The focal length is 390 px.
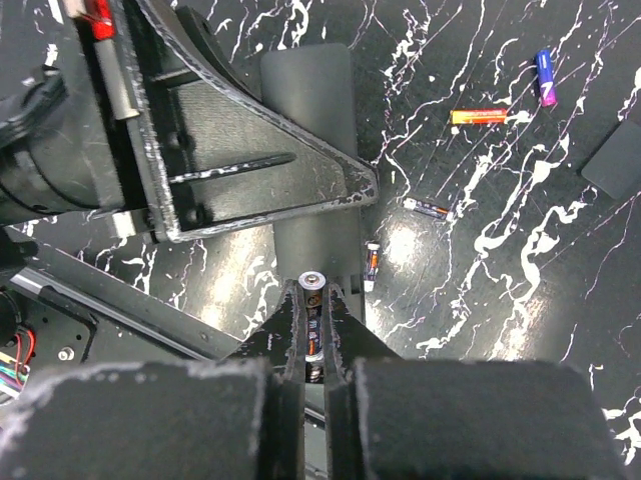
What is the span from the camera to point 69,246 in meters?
0.39

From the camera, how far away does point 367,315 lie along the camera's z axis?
361 mm

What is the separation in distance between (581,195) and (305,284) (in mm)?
299

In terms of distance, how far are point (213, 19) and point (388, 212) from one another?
23.6cm

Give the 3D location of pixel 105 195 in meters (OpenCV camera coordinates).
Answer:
(-0.082, -0.018, 0.146)

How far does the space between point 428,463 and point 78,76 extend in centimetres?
16.4

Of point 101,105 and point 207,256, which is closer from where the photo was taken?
point 101,105

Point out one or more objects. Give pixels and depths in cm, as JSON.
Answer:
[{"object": "battery", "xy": [313, 284], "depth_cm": 13.7}, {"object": "remote", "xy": [310, 85], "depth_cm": 15.4}, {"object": "flat black plate", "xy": [616, 160], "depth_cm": 31.7}]

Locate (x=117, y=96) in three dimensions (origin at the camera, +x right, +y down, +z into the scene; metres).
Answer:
(-0.077, -0.055, 0.145)

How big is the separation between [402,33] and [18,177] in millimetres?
301

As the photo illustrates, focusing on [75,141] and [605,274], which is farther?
[605,274]

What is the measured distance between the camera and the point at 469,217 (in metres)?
0.34

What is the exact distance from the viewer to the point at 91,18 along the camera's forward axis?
13.7cm

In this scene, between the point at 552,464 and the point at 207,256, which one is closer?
the point at 552,464

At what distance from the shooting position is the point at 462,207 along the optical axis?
0.34 metres

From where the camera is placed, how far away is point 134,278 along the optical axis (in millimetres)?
387

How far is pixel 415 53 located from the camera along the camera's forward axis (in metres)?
0.33

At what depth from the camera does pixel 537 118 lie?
1.071 feet
